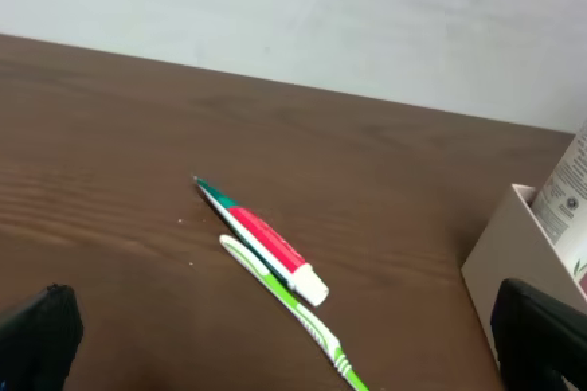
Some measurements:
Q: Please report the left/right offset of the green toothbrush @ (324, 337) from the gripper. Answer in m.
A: That's 0.031 metres right.
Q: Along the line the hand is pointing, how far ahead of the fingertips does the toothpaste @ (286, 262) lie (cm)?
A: Roughly 17.2 centimetres ahead of the tips.
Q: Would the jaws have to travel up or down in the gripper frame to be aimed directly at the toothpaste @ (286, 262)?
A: Move down.
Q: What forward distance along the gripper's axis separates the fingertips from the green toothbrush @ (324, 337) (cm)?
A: About 12.5 centimetres.
